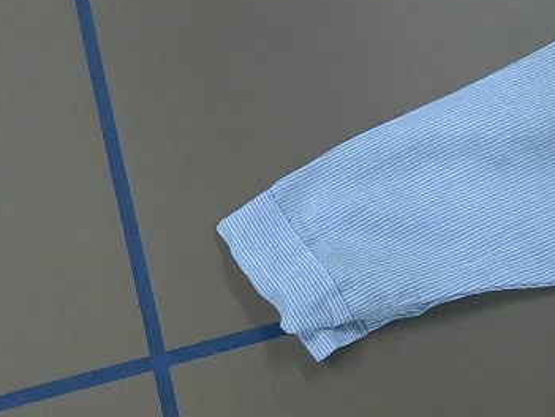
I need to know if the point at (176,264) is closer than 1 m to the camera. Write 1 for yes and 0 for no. 1
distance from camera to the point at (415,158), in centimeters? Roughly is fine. 50 cm
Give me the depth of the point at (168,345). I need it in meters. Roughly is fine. 0.47 m
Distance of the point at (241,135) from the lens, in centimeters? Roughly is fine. 51 cm
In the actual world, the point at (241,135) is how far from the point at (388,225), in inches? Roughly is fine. 5 in
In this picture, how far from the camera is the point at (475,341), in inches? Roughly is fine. 18 in
